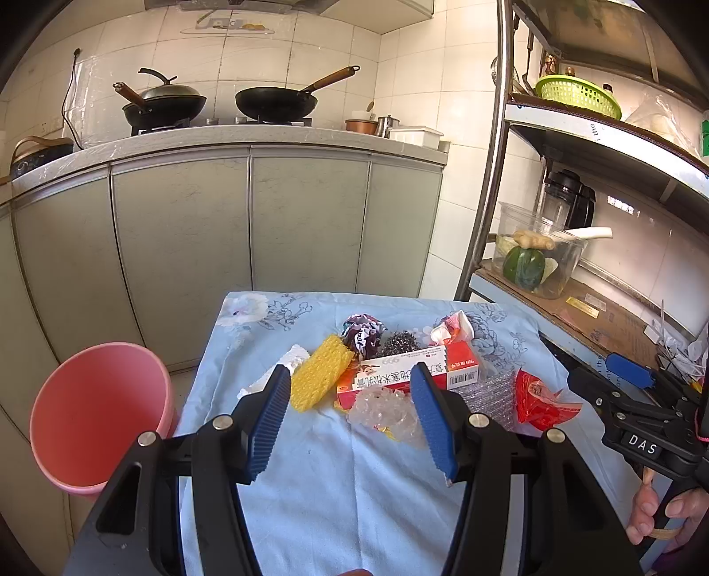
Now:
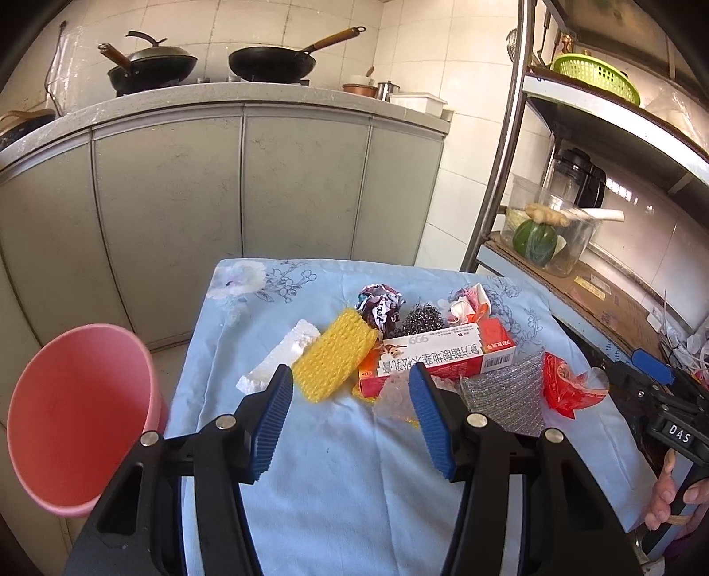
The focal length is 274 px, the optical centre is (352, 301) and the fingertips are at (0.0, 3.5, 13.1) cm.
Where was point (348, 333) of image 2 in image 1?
[330, 355]
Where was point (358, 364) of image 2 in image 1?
[336, 380]
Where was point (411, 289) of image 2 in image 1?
[399, 318]
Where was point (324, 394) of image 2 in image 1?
[307, 404]
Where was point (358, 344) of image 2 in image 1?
[335, 363]
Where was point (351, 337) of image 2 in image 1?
[332, 358]
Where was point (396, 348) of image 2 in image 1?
[370, 368]
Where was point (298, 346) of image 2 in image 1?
[290, 366]
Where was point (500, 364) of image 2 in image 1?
[466, 381]
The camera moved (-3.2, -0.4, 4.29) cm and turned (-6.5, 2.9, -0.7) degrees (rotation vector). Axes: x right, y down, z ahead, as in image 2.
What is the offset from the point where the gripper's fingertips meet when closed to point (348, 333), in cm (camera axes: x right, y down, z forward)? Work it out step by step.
In image 1: (330, 355)
Lens distortion: small
Corrected for the turn = (330, 355) rotated by (6.5, -2.9, 0.7) degrees = (316, 323)
Parallax in x = 316 - 348 = -32 px
Pixels from centre = 316 - 352 = -36 px
Depth = (focal length · move right - pixels from centre · move ahead) / parallax = (274 · (-3.2) - (-36) · 4.29) / (-32) = (-876.8 - (-154.44)) / (-32) = -722.36 / (-32) = 22.6 cm
Right of the camera = (x - centre x) · depth / focal length = (348 - 352) · 22.6 / 274 = -0.3 cm
Down from the camera = (y - centre y) · depth / focal length = (333 - 301) · 22.6 / 274 = 2.6 cm
Offset = (right, down, depth) - fingertips = (-0.3, 2.6, 22.6) - (0.0, 3.5, 13.1) = (-0.3, -0.9, 9.5) cm
Between the fingers? no
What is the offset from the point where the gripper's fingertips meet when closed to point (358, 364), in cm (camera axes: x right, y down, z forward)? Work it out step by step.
In image 1: (336, 380)
Lens distortion: small
Corrected for the turn = (336, 380) rotated by (6.5, -2.9, 0.7) degrees = (322, 347)
Parallax in x = 322 - 358 = -36 px
Pixels from centre = 322 - 352 = -30 px
Depth = (focal length · move right - pixels from centre · move ahead) / parallax = (274 · (-3.2) - (-30) · 4.29) / (-36) = (-876.8 - (-128.7)) / (-36) = -748.1 / (-36) = 20.8 cm
Right of the camera = (x - centre x) · depth / focal length = (358 - 352) · 20.8 / 274 = 0.5 cm
Down from the camera = (y - centre y) · depth / focal length = (364 - 301) · 20.8 / 274 = 4.8 cm
Offset = (right, down, depth) - fingertips = (0.5, 4.8, 20.8) - (0.0, 3.5, 13.1) = (0.5, 1.3, 7.7) cm
Between the fingers? no
